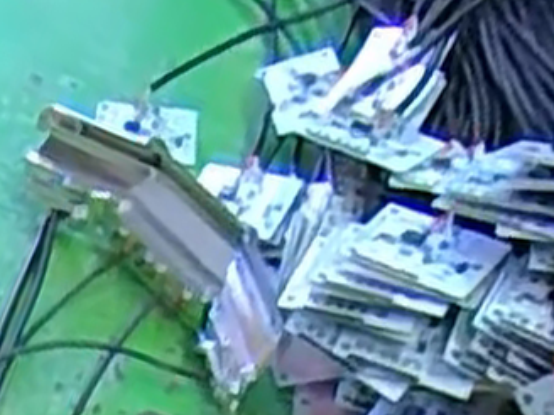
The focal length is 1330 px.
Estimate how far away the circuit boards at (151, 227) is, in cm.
36.2
